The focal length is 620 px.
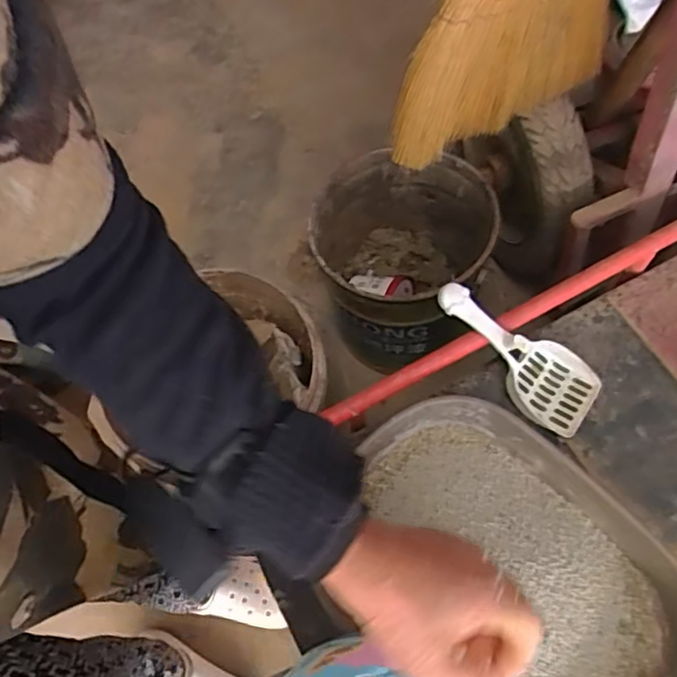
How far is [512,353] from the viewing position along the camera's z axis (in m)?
0.731

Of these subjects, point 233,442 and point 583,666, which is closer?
point 233,442

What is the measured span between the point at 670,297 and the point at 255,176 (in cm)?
102.2

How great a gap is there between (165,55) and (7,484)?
1.827 meters

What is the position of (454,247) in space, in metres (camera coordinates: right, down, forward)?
(0.224, -0.177, 1.202)

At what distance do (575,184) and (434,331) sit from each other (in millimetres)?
315

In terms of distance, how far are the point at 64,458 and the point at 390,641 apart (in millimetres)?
290

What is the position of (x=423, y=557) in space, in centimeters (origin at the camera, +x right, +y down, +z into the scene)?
(4.4, 11.4, 32.4)

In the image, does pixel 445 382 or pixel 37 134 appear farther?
pixel 445 382

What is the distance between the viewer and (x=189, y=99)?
176.0 centimetres

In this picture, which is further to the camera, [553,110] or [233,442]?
[553,110]

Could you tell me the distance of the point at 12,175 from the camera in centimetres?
20.1

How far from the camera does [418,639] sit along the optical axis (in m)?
0.304

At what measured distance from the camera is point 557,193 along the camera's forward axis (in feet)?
3.214

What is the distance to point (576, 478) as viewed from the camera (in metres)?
0.651

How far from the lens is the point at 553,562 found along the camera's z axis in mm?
625

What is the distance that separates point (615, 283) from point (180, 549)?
0.685 meters

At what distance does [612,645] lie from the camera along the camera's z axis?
0.625 meters

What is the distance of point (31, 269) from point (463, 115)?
70.6 cm

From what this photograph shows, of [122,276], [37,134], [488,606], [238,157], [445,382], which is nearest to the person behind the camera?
[37,134]

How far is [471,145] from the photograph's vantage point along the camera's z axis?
3.786ft

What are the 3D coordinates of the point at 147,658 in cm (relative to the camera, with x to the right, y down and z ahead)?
(-26.5, 44.6, 86.5)

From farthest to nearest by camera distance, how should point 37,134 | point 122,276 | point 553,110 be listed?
point 553,110 > point 122,276 > point 37,134
